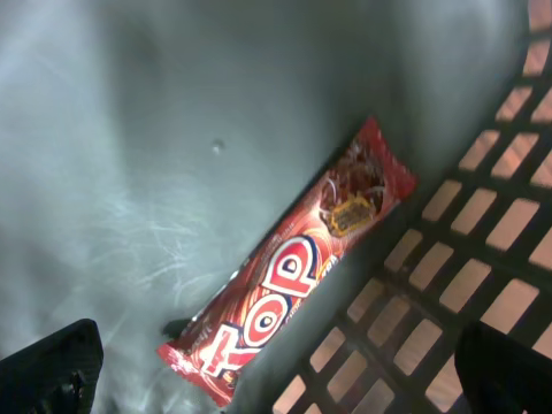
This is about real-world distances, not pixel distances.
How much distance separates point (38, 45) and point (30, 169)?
0.060 metres

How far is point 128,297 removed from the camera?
0.208 metres

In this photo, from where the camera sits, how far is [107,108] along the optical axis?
0.618 feet

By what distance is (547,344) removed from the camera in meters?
0.137

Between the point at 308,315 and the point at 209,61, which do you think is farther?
the point at 308,315

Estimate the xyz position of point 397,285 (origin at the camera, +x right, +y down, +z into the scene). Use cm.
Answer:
(6.7, 4.3, 20.6)

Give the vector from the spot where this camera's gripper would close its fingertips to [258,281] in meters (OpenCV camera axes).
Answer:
(-0.009, 0.006, 0.108)

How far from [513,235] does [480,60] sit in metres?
0.119

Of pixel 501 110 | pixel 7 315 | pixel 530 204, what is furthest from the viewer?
pixel 501 110

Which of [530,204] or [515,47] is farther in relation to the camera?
[515,47]

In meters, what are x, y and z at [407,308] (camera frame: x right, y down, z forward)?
(0.068, 0.053, 0.192)

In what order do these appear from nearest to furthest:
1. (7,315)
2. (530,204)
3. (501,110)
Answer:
(530,204), (7,315), (501,110)

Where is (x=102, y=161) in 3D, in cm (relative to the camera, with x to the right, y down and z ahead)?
(-8.9, -2.3, 19.3)

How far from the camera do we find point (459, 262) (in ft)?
0.609

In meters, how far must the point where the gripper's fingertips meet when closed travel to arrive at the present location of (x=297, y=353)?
0.147

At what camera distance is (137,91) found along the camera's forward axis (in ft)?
0.623

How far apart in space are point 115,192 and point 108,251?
0.032 meters

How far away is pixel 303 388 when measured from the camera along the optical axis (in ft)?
0.707

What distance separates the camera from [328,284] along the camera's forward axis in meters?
0.227

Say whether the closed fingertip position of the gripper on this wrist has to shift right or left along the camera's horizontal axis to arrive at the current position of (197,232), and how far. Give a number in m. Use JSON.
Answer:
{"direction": "left", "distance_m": 0.044}

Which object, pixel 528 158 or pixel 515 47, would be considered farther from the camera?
pixel 515 47

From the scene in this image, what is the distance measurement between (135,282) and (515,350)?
184 mm

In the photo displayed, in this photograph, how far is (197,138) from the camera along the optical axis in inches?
7.92

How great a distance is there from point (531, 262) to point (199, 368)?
0.169m

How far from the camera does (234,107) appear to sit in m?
0.203

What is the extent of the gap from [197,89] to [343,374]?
17.1 centimetres

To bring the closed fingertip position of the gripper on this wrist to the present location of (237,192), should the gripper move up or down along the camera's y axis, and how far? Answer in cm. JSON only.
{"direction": "up", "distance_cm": 4.2}
